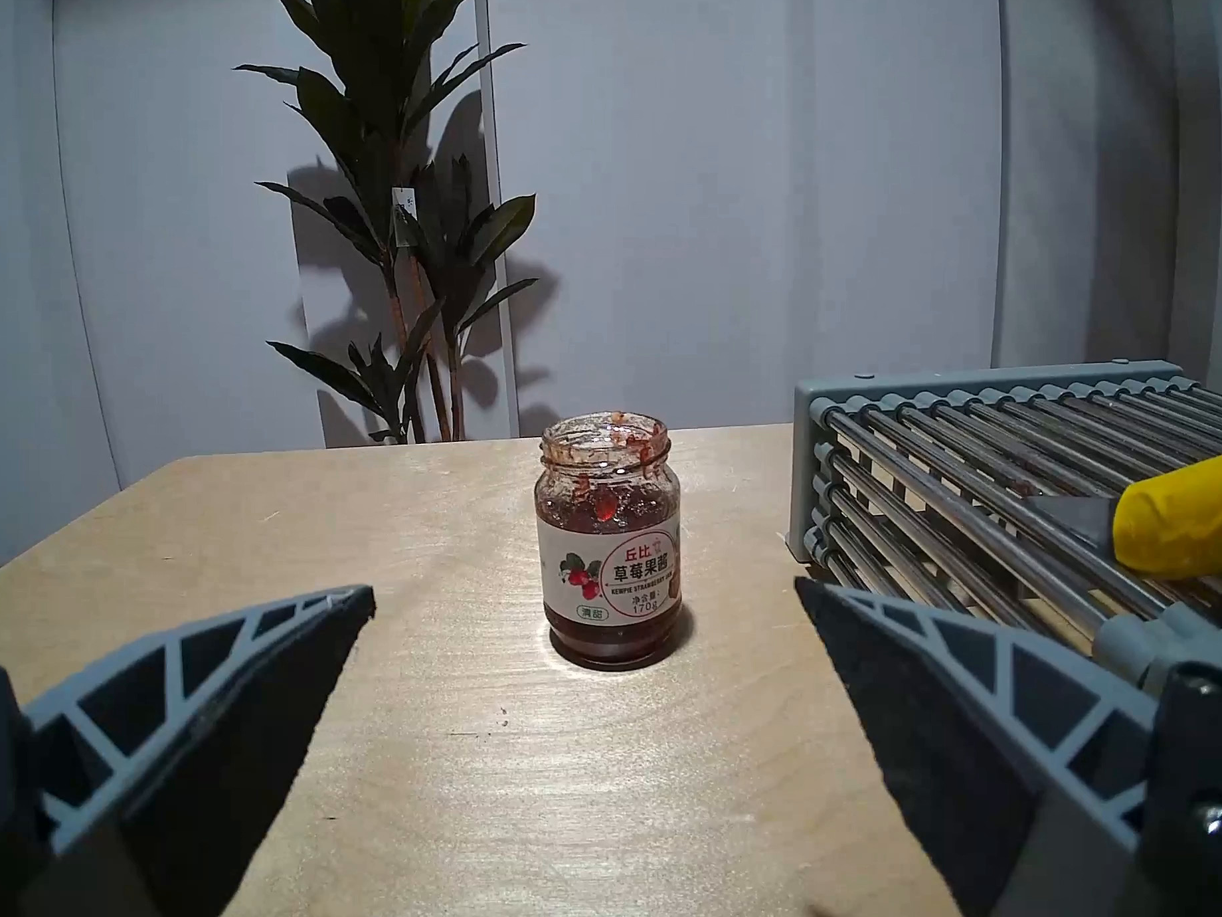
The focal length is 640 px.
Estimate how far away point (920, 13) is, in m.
1.442
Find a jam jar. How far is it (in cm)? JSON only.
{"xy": [609, 492], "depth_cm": 23.6}
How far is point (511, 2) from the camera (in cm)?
159.5
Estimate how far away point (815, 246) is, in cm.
159.5
